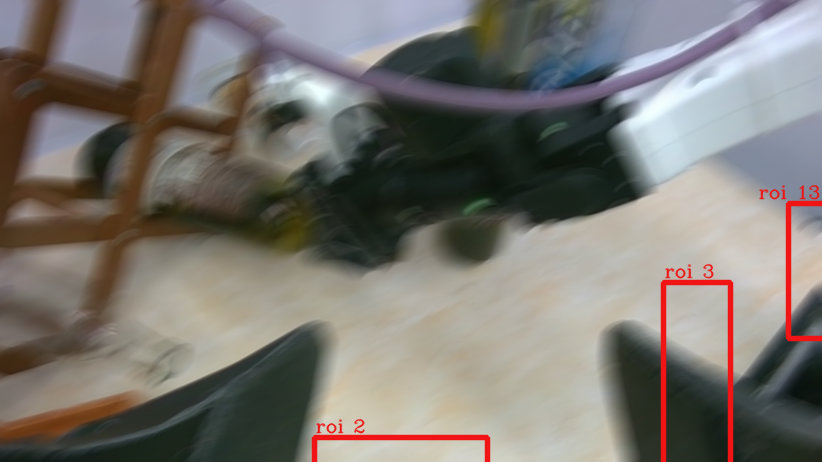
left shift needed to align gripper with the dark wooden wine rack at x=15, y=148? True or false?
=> true
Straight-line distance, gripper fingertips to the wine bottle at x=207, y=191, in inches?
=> 13.9 in
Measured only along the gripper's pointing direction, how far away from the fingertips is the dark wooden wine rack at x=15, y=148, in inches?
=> 6.9 in
